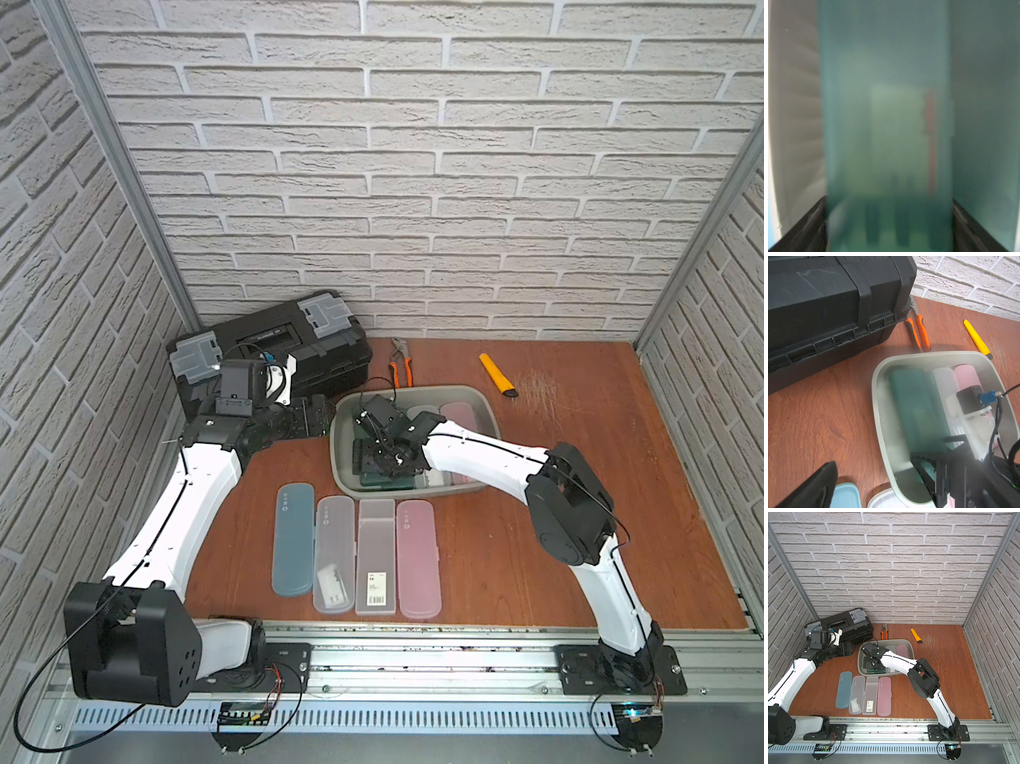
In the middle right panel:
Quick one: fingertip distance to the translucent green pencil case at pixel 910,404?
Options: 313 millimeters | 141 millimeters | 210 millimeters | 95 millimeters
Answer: 210 millimeters
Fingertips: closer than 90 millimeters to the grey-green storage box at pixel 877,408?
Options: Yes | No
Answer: No
